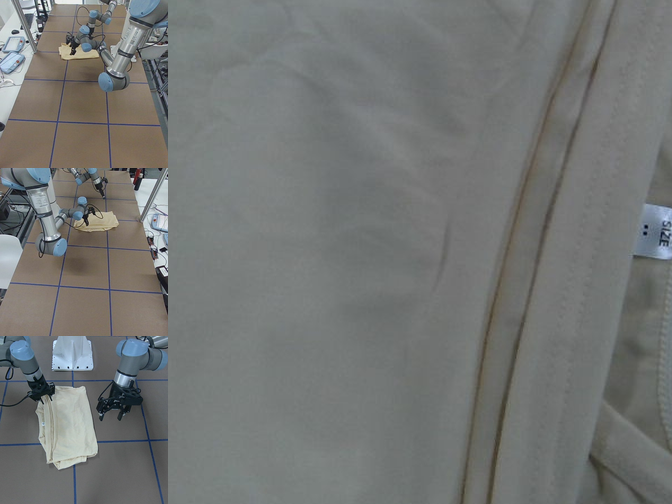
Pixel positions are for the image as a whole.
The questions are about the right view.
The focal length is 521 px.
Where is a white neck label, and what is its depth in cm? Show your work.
Pixel: (658, 230)
Opposite edges: (652, 258), (663, 206)
Apparent size = √((663 - 652)² + (258 - 206)²) = 53 px
True size ≈ 2.1 cm
Distance = focal length · true size / apparent size = 521 · 2.1 / 53 = 20.6 cm
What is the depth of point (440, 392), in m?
0.193
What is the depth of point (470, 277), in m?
0.199
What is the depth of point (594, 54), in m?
0.204
